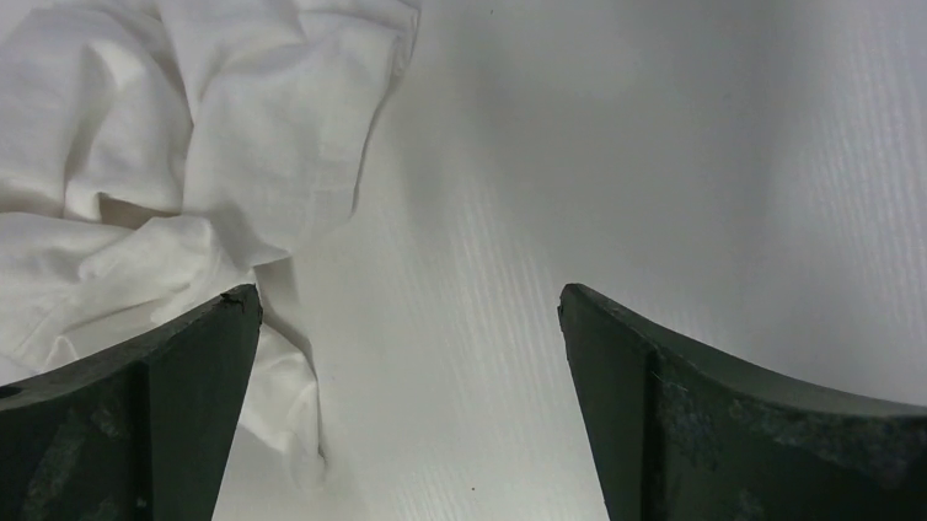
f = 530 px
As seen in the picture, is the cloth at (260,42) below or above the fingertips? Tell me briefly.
In the picture, the cloth at (260,42) is above the fingertips.
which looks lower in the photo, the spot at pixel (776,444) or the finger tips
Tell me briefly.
The spot at pixel (776,444) is lower in the photo.
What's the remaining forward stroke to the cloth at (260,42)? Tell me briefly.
Looks like 16.6 cm.
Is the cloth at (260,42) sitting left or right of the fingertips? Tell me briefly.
Left, that's it.
